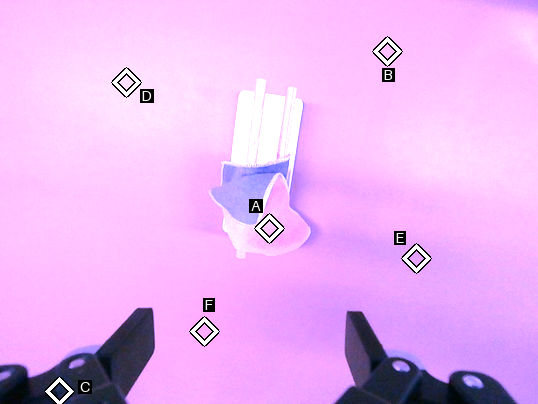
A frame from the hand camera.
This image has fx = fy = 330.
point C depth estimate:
10 cm
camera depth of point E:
59 cm
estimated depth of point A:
46 cm
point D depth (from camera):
53 cm
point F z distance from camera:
61 cm
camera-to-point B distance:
53 cm
